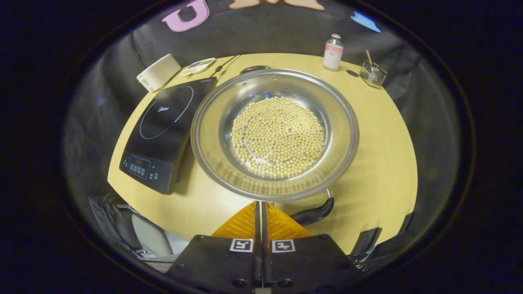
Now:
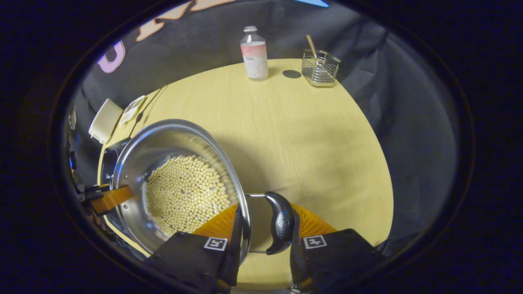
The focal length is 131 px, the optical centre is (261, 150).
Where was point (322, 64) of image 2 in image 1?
[375, 72]
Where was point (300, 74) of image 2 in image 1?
[358, 75]
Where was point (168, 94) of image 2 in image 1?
[248, 61]
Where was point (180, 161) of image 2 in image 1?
[284, 101]
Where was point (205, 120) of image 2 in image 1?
hidden
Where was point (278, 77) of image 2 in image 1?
[343, 72]
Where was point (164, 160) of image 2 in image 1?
[266, 97]
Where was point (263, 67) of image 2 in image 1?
[337, 63]
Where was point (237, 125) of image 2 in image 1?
hidden
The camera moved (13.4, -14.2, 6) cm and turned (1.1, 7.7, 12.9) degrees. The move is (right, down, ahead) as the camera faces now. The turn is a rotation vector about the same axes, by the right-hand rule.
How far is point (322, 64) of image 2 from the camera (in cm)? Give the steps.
Same point in image 1: (375, 72)
Lens distortion: too large to triangulate
Depth by eye ≈ 22.6 cm
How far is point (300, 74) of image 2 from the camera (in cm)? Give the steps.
Same point in image 1: (358, 75)
Lens distortion: too large to triangulate
Depth by eye ≈ 32.2 cm
